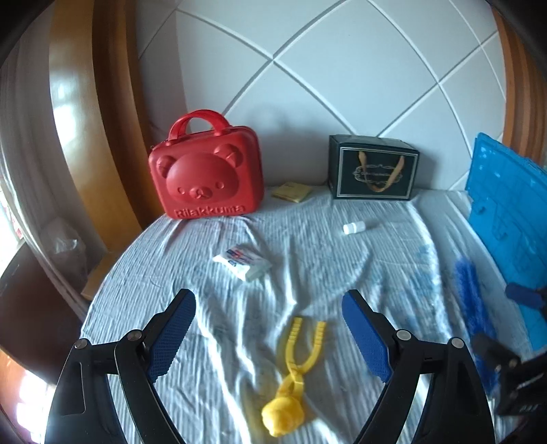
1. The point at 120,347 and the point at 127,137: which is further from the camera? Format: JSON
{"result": "point at 127,137"}
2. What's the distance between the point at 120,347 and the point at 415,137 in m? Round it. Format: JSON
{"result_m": 0.88}
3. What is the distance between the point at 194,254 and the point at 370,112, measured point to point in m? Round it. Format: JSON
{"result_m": 0.69}
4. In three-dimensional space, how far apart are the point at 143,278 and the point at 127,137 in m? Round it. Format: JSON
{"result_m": 0.47}
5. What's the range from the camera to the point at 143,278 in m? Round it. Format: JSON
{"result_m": 0.43}
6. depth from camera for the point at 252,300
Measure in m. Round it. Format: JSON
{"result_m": 0.37}
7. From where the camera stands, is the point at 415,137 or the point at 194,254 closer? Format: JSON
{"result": "point at 194,254"}
